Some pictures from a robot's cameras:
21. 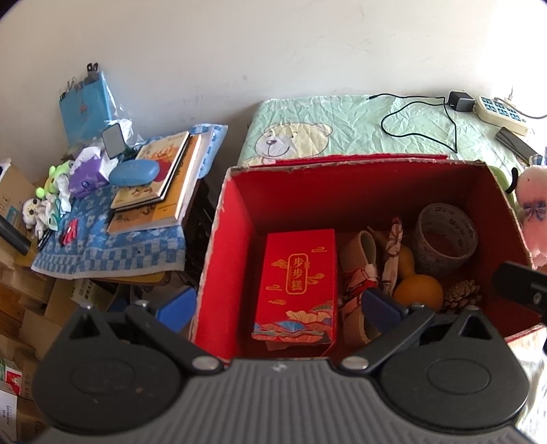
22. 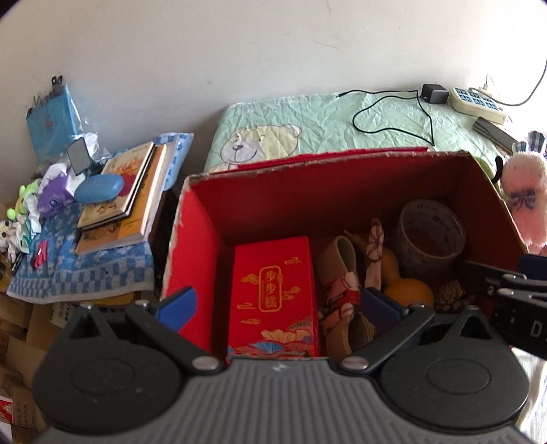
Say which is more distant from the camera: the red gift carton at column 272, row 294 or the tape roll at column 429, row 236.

the tape roll

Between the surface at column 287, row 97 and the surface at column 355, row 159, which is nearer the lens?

the surface at column 355, row 159

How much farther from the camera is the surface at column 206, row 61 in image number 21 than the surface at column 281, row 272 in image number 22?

26.2 cm

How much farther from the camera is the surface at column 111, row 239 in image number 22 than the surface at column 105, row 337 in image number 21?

30.8 cm

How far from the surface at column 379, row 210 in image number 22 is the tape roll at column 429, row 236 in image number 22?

8.9 cm

